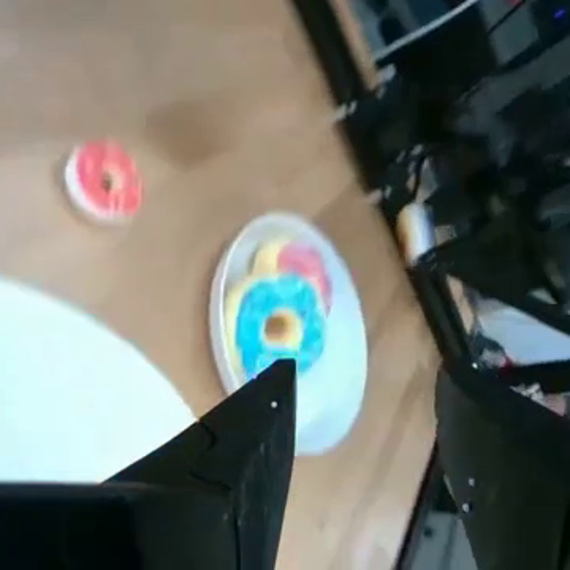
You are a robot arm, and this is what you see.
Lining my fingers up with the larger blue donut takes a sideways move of 2.3 centimetres left.
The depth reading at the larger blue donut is 36.5 centimetres.
